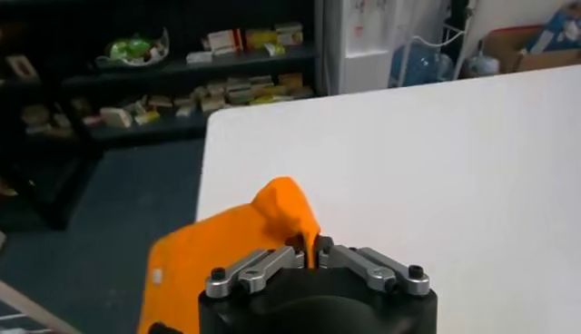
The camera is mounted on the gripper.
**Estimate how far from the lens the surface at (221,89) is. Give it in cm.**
180.7 centimetres.

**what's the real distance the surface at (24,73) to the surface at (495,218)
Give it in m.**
Somewhere around 2.158 metres.

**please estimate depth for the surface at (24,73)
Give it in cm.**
I'd estimate 157.9 centimetres.

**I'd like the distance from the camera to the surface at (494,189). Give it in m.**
0.422 metres.

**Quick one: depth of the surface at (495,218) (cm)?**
38.7 centimetres or so.

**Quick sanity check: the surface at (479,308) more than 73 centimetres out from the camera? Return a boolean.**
false

